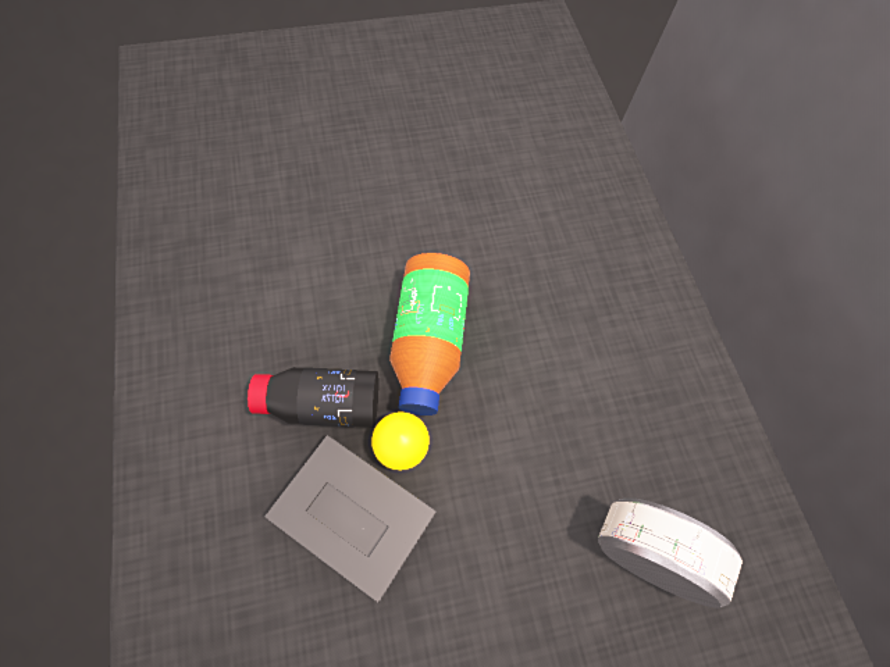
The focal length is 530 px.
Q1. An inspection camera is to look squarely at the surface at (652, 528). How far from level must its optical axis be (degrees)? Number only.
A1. 54

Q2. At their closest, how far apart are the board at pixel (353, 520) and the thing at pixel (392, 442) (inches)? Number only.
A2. 0.2

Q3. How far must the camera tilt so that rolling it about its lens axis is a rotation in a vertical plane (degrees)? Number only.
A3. 66

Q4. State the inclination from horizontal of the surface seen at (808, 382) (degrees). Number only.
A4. 90

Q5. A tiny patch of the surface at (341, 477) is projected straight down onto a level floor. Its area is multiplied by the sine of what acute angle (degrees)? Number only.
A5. 90

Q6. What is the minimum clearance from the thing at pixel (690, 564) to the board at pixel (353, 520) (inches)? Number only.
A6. 4.5

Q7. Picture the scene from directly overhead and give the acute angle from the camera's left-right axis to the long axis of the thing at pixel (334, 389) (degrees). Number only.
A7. 2

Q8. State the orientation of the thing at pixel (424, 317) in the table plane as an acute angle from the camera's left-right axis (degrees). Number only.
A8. 83

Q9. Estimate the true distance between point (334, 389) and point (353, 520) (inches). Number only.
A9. 3.8

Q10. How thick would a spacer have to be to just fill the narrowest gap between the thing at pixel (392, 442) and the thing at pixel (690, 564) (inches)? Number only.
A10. 5.3

